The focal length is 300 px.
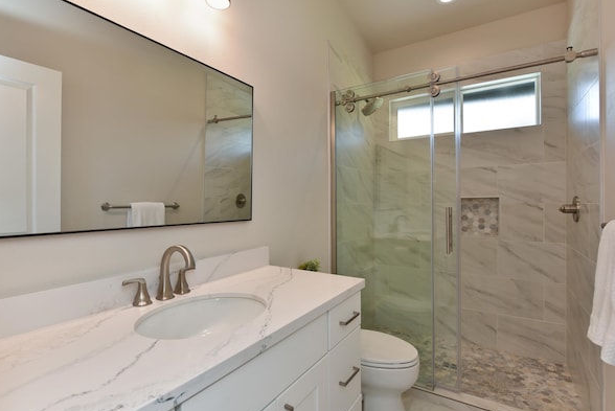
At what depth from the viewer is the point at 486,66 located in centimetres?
254

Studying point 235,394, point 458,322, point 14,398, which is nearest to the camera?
point 14,398

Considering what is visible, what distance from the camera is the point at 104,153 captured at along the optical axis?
94 cm

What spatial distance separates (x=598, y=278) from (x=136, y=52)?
1920 mm

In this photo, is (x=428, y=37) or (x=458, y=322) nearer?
(x=458, y=322)

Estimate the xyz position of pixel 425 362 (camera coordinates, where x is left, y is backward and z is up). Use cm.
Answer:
(-76, -199, -102)

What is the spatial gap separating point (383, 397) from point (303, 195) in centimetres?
116

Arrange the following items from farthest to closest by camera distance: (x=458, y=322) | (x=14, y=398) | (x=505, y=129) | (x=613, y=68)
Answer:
1. (x=505, y=129)
2. (x=458, y=322)
3. (x=613, y=68)
4. (x=14, y=398)

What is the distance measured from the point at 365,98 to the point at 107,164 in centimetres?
183

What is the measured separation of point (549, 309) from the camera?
2390 mm

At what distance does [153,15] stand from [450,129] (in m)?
1.83

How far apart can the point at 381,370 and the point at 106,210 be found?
1.35 meters

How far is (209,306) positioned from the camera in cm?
107

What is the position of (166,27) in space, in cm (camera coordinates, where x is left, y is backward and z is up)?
(53, -111, 66)

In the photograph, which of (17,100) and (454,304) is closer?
(17,100)

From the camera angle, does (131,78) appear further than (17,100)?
Yes

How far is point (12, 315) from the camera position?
0.71m

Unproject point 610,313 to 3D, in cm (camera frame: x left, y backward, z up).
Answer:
(-108, -112, -39)

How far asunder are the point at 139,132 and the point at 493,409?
229cm

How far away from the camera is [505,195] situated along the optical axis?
252 cm

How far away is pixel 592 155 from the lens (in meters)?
1.61

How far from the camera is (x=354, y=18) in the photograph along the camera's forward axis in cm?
252

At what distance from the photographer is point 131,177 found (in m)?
1.01
